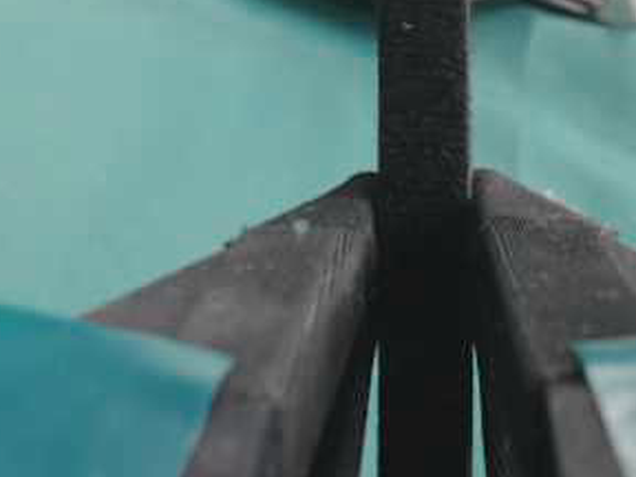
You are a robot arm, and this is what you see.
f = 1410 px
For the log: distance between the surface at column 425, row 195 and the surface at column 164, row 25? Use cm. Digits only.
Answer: 44.6
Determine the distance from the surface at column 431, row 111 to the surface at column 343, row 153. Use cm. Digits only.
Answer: 41.2
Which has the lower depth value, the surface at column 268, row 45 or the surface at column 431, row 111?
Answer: surface at column 431, row 111
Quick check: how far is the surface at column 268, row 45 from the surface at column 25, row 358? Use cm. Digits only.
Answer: 51.5
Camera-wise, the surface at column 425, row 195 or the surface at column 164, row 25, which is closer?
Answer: surface at column 425, row 195
